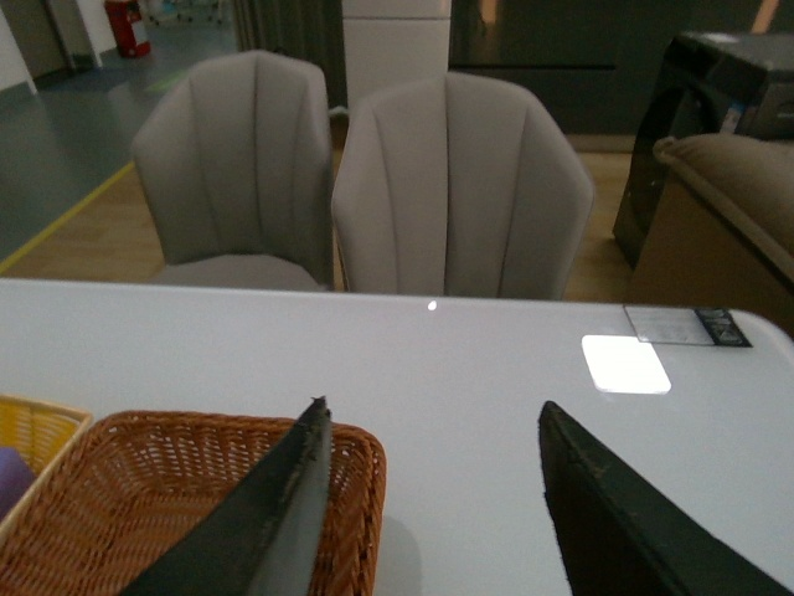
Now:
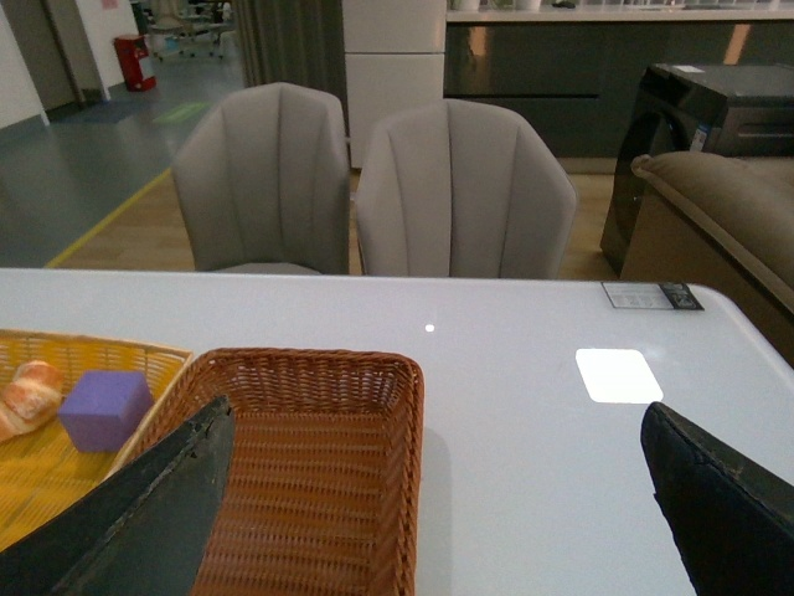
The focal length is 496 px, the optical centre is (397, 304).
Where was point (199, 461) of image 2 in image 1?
on the gripper
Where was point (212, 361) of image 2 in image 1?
[113, 430]
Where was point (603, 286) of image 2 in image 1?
[625, 310]
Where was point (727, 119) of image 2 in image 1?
[766, 97]
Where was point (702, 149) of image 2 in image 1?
[735, 131]
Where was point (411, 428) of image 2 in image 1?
[360, 554]
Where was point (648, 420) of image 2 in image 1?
on the gripper
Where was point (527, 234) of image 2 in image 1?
[535, 234]
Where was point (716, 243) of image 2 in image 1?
[751, 243]
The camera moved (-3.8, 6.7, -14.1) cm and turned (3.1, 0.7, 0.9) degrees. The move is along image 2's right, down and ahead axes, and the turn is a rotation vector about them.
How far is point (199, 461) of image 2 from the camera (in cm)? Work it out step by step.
Match in image 1: it moves with the camera, so can't triangulate
Estimated depth ≈ 8.3 cm
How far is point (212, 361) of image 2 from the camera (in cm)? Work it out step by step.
Match in image 1: (113, 430)
Lens distortion: small
Without the rotation = (113, 430) rotated by (-3.1, -0.7, -0.9) degrees = (103, 465)
Disparity in x = 103 - 212 = -109 px
Pixels from centre = 103 - 397 = -294 px
Depth = (focal length · move right - pixels from centre · move ahead) / disparity = (496 · (-3.8) - (-294) · (-14.1)) / (-109) = (-1884.8 - 4145.4) / (-109) = -6030.2 / (-109) = 55.3 cm
